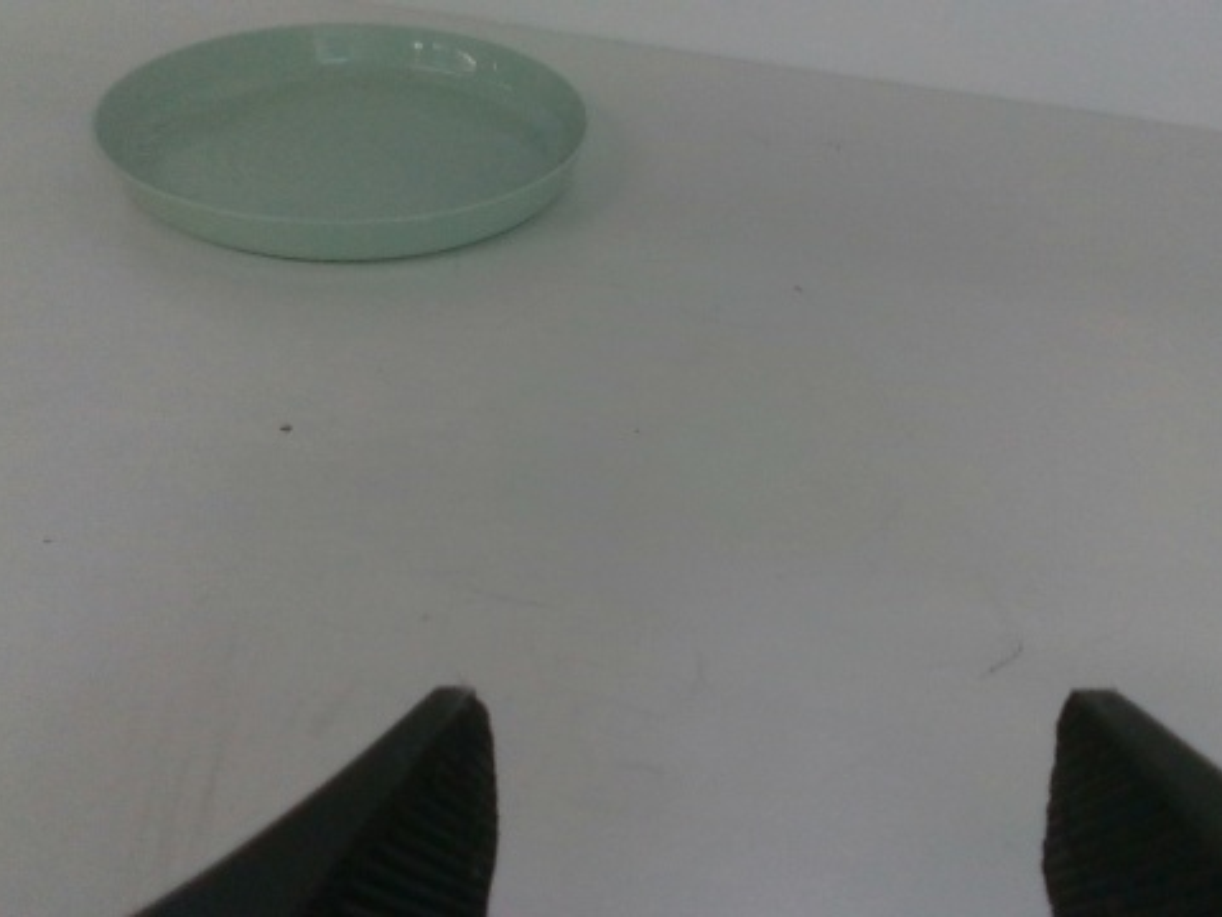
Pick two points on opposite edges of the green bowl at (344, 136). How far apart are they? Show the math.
True size ≈ 18.0 cm
Edge pixels: (98, 142), (581, 142)
Apparent size = 581 − 98 = 483 px
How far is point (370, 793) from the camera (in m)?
0.09
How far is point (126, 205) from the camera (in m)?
0.42
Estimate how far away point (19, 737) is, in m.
0.25
